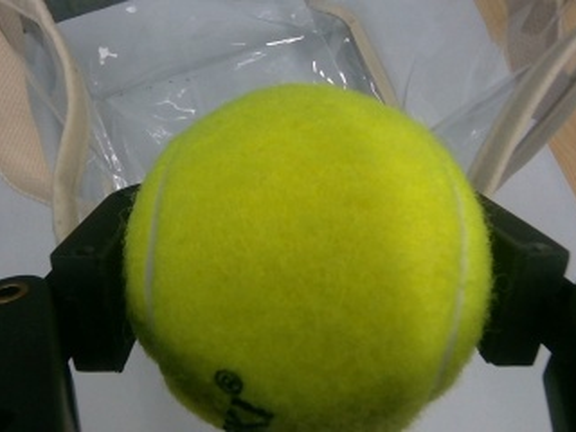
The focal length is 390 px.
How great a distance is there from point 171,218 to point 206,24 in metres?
0.347

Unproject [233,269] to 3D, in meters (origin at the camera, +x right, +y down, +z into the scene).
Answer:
(-0.009, 0.008, 0.061)

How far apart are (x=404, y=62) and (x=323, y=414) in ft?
1.134

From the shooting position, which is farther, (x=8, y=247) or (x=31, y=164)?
(x=8, y=247)

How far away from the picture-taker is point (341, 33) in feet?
1.162

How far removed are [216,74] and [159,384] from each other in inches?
10.33

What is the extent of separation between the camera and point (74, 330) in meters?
0.073

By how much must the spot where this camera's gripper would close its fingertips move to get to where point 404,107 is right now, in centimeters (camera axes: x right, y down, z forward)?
(9.7, -9.9, 22.6)

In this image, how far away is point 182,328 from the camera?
6.3 centimetres

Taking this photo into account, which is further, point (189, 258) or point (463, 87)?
point (463, 87)

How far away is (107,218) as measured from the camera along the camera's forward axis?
8.3cm

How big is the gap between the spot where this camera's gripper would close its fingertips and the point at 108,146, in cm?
27.1

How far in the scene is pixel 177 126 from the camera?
0.334 meters

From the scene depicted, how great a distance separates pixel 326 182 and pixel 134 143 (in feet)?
1.010

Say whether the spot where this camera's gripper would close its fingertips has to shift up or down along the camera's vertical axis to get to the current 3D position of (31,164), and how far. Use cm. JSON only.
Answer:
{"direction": "up", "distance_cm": 2.9}

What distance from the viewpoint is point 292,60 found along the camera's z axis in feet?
1.143

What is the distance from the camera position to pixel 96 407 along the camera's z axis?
11.26 inches

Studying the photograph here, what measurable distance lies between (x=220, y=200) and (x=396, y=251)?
29 mm

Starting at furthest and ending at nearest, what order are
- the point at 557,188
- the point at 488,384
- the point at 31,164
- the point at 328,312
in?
the point at 557,188 → the point at 488,384 → the point at 31,164 → the point at 328,312

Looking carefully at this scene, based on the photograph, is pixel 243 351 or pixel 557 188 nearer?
pixel 243 351

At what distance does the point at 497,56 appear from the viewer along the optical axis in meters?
0.354

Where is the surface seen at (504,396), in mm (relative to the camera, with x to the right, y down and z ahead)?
(155, 130, 291)

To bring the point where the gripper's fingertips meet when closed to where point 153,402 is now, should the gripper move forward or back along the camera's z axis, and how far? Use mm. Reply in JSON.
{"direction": "forward", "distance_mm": 175}

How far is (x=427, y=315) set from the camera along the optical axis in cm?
6.1

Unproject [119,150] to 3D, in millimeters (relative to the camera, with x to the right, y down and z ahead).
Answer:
(-145, -57, 328)

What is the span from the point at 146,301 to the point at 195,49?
0.336 m

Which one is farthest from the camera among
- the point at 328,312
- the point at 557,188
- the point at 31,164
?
the point at 557,188
